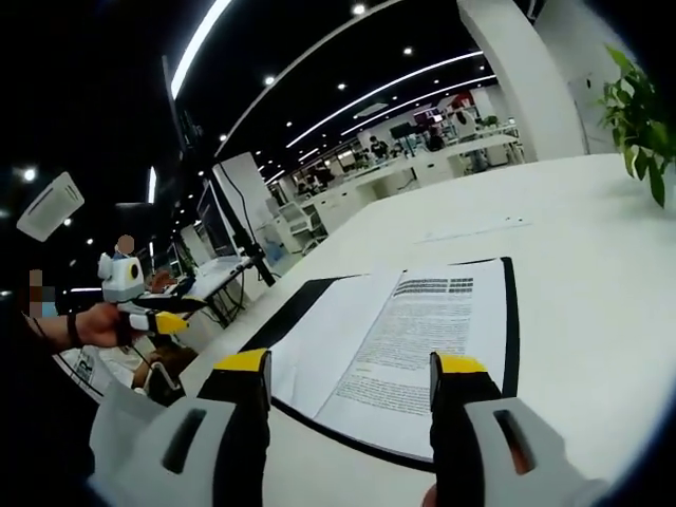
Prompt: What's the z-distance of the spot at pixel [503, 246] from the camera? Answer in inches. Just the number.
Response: 13.1

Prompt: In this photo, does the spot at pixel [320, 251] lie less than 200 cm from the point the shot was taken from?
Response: yes

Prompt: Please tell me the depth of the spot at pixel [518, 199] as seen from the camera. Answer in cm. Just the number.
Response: 45.3

